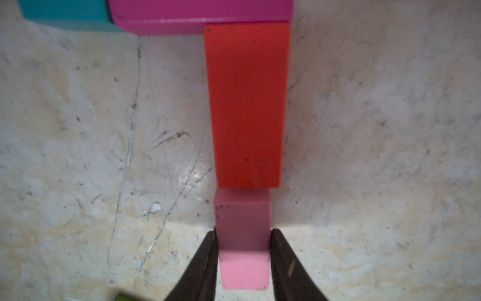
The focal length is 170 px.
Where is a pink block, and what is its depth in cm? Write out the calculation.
Position in the image: (243, 206)
Edge pixels: (218, 238), (269, 238)
Span in the image = 269 − 218 = 51 px
Actual span ≈ 2.6 cm
Distance from the camera = focal length × actual span / span in the image = 170 × 2.6 / 51 = 8.7 cm
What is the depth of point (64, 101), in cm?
8.3
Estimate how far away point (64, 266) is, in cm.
12.1
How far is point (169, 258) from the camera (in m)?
0.117
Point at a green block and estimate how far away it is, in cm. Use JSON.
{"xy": [72, 15], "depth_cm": 6.0}
